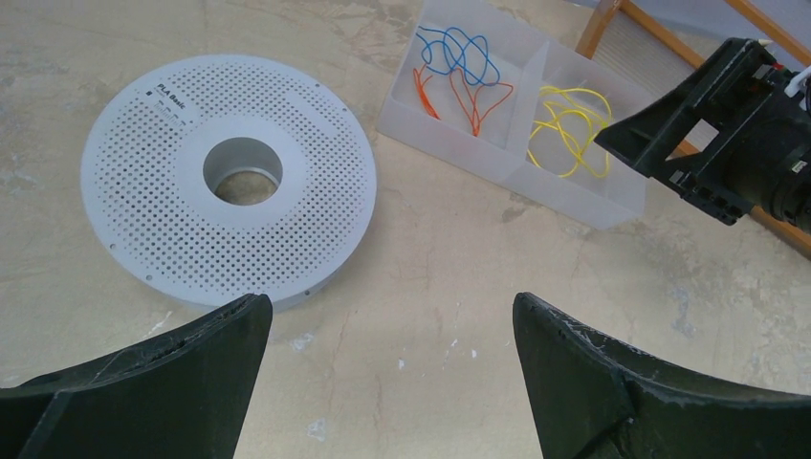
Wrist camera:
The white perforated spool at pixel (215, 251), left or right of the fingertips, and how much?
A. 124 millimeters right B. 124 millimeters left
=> B
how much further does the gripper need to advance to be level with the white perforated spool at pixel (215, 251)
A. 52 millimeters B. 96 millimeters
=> B
